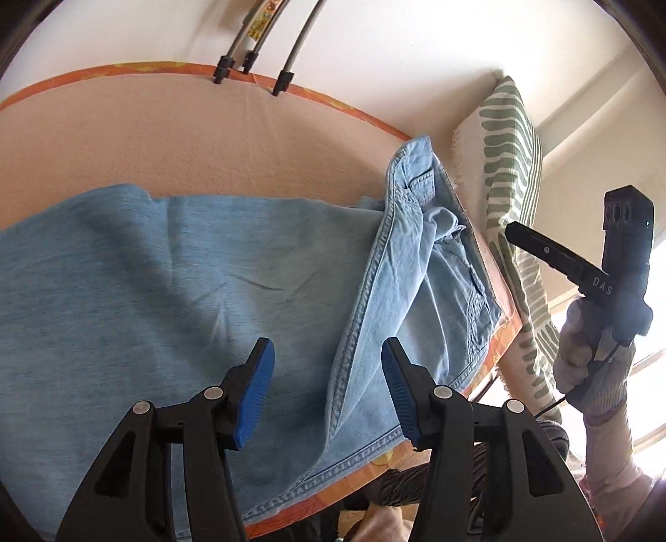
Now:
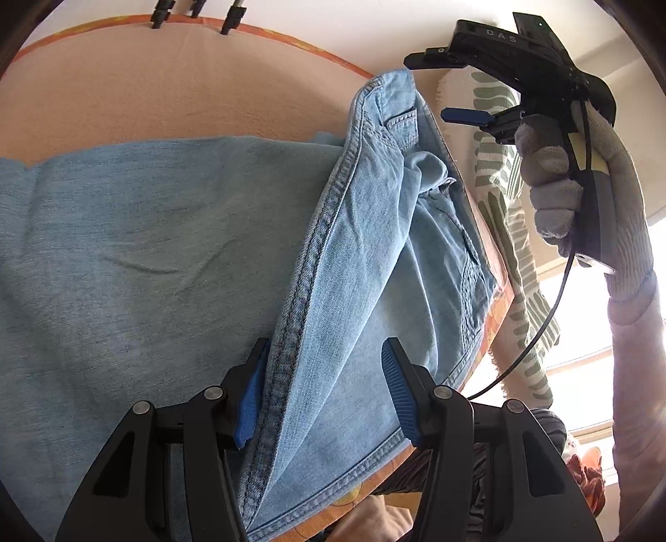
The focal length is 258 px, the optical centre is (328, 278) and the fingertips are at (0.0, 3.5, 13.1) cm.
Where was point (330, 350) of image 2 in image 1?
[378, 341]
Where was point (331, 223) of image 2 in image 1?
[379, 262]
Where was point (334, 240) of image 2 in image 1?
[381, 273]
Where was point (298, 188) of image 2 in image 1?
[356, 240]
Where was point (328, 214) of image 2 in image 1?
[377, 257]
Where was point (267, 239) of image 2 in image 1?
[338, 272]
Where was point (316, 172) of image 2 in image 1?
[367, 230]
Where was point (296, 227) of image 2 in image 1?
[357, 266]
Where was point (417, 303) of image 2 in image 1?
[432, 321]
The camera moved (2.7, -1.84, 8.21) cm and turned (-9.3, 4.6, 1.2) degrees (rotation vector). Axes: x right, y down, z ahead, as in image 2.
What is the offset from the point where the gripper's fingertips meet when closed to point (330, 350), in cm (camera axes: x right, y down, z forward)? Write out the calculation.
Match in image 1: (378, 341)
Lens distortion: small
Corrected for the turn = (378, 341) rotated by (9.3, -4.6, -1.2) degrees = (357, 297)
Parallax in y = 297 - 350 = -53 px
Pixels from centre = 297 - 278 = 19 px
Depth = (focal length × move down - pixels from centre × move ahead) / parallax = (258 × (-1.84) - 19 × 8.21) / (-53) = (-474.72 - 155.99) / (-53) = -630.71 / (-53) = 11.9 cm
Right of the camera = (x - centre x) × depth / focal length = (330 - 328) × 11.9 / 258 = 0.1 cm
Down from the camera = (y - centre y) × depth / focal length = (350 - 278) × 11.9 / 258 = 3.3 cm
From the fingertips = (right, down, depth) - fingertips = (0.1, 3.3, 11.9) - (0.0, 3.5, 13.1) = (0.1, -0.2, -1.2) cm
Between the fingers? yes
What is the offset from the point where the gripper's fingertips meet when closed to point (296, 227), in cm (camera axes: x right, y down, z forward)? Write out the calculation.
Match in image 1: (357, 266)
Lens distortion: small
Corrected for the turn = (357, 266) rotated by (9.3, -4.6, -1.2) degrees = (336, 223)
Parallax in x = 336 - 296 = 40 px
Pixels from centre = 336 - 328 = 8 px
Depth = (focal length × move right - pixels from centre × move ahead) / parallax = (258 × 2.7 - 8 × 8.21) / 40 = (696.6 - 65.68) / 40 = 630.92 / 40 = 15.8 cm
Right of the camera = (x - centre x) × depth / focal length = (296 - 328) × 15.8 / 258 = -2.0 cm
Down from the camera = (y - centre y) × depth / focal length = (227 - 278) × 15.8 / 258 = -3.1 cm
From the fingertips = (right, down, depth) - fingertips = (-2.0, -3.1, 15.8) - (0.0, 3.5, 13.1) = (-2.0, -6.6, 2.7) cm
Between the fingers? no
